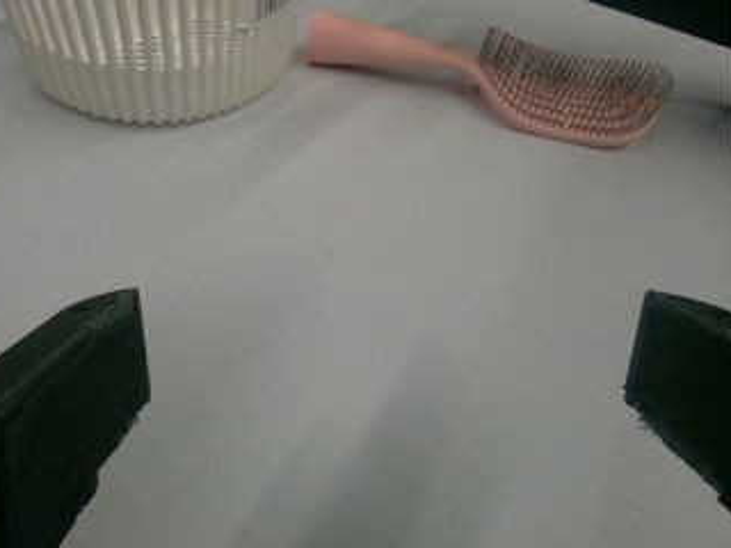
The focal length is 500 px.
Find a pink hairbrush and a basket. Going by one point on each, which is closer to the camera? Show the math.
Pink hairbrush: at (576, 99), depth ≈ 32.8 cm
Basket: at (145, 62), depth ≈ 21.4 cm
Depths: 21.4 < 32.8
Closer to the camera: basket
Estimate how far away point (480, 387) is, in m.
0.180
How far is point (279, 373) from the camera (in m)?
0.170
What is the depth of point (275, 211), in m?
0.222
